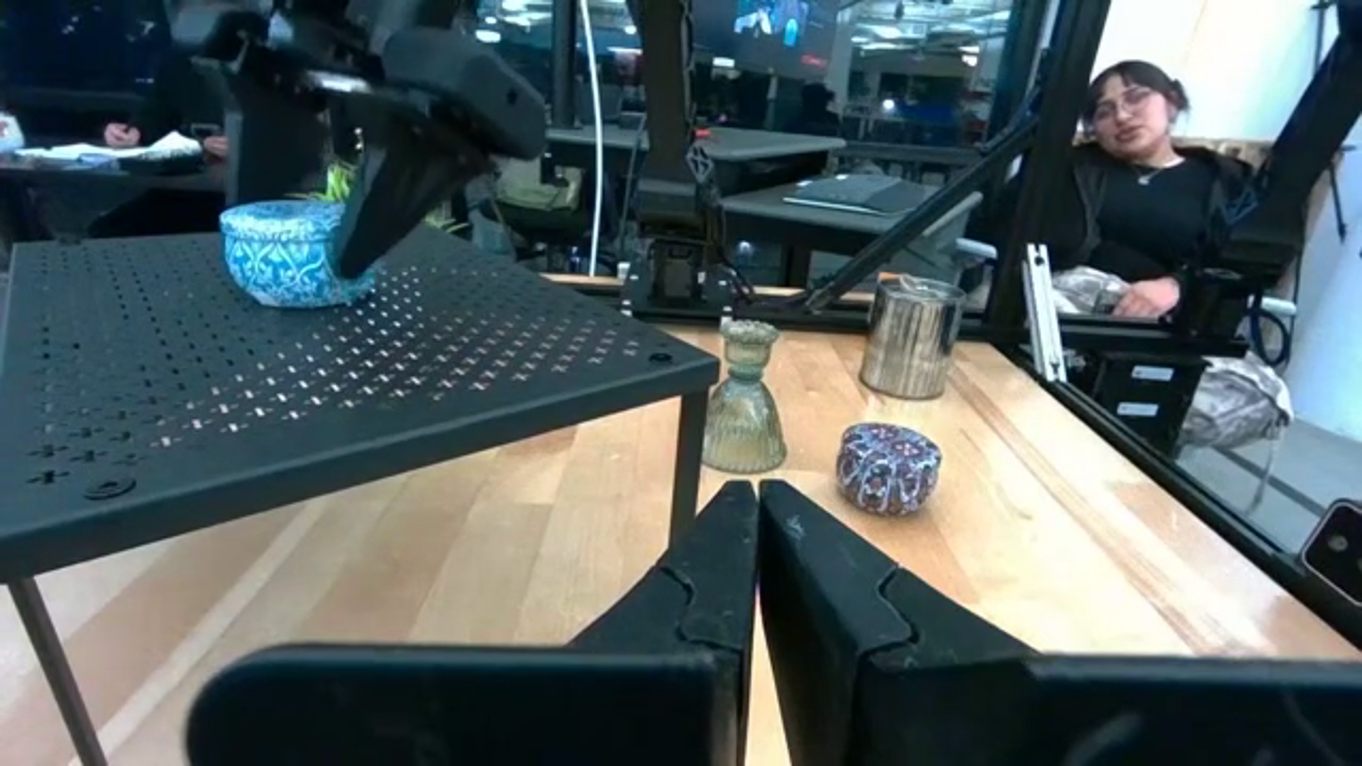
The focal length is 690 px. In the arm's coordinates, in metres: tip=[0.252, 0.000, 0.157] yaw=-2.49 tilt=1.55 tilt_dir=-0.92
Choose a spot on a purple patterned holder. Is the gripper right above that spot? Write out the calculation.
Purple patterned holder: at (890, 456)
Going straight down, the gripper lands: below the image
Gap right in the image ≈ 0.122 m
Gap up in the image ≈ 0.278 m
Image right, in the arm's axes = (cos(yaw), sin(yaw)) = (cos(-2.49), sin(-2.49)) = (-0.795, -0.606)
Image up, in the arm's axes = (-sin(yaw), cos(yaw)) = (0.606, -0.795)
Move = gap right × image right + gap up × image up = 0.122 × (-0.795, -0.606) + 0.278 × (0.606, -0.795) = (0.071, -0.295) m
New position = tip + move = (0.252, 0.000) + (0.071, -0.295) = (0.323, -0.295) m
Distance to move = √(0.071² + (-0.295)²) = 0.303 m
Lined up (within 0.02 m)? 0.303 ≥ 0.02, so no
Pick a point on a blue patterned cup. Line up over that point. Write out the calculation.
Blue patterned cup: at (277, 232)
Going straight down, the gripper lands: below the image
Gap right in the image ≈ -0.180 m
Gap up in the image ≈ 0.189 m
Image right, in the arm's axes = (cos(yaw), sin(yaw)) = (cos(-2.49), sin(-2.49)) = (-0.795, -0.606)
Image up, in the arm's axes = (-sin(yaw), cos(yaw)) = (0.606, -0.795)
Move = gap right × image right + gap up × image up = -0.180 × (-0.795, -0.606) + 0.189 × (0.606, -0.795) = (0.258, -0.041) m
New position = tip + move = (0.252, 0.000) + (0.258, -0.041) = (0.510, -0.041) m
Distance to move = √(0.258² + (-0.041)²) = 0.261 m
Already lined up (within 0.02 m)? 0.261 ≥ 0.02, so no
